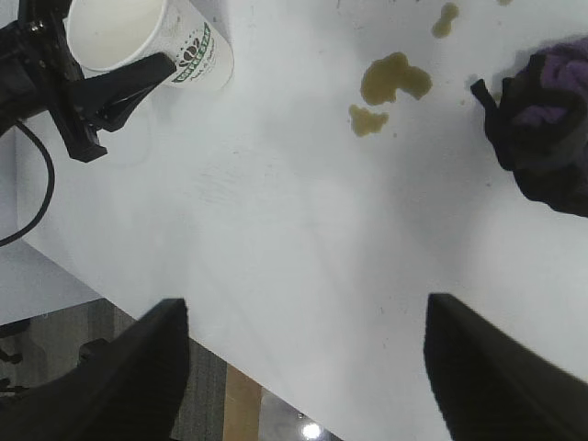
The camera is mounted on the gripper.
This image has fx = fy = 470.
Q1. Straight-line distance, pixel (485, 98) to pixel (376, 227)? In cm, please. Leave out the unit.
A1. 12.1

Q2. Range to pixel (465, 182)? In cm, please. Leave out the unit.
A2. 30.9

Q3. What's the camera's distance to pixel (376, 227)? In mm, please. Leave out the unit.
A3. 352

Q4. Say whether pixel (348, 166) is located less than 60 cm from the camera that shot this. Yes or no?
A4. yes

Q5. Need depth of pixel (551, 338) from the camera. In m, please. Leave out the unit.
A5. 0.285

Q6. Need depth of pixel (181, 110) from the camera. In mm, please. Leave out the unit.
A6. 479

